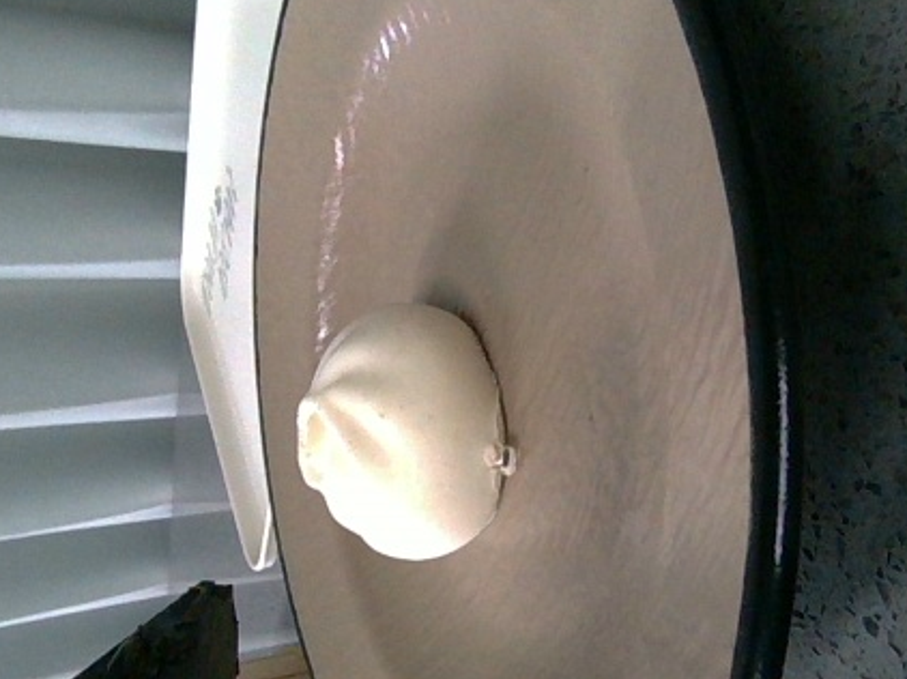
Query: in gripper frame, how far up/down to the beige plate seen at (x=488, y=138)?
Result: up 1.2 in
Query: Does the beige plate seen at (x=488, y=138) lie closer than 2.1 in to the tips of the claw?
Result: no
